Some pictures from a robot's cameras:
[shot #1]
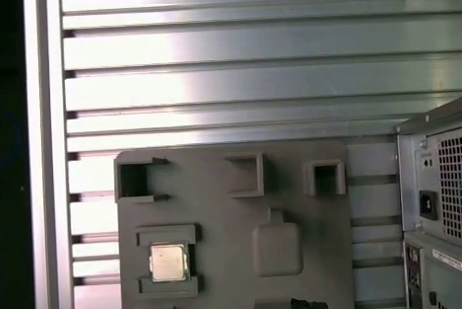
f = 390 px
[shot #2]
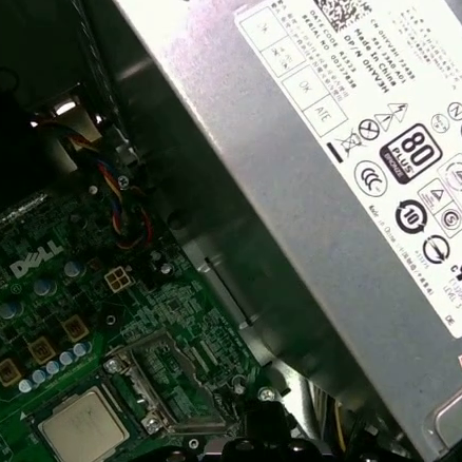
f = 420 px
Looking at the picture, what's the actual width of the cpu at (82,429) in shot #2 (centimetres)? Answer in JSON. {"value_cm": 3.3}
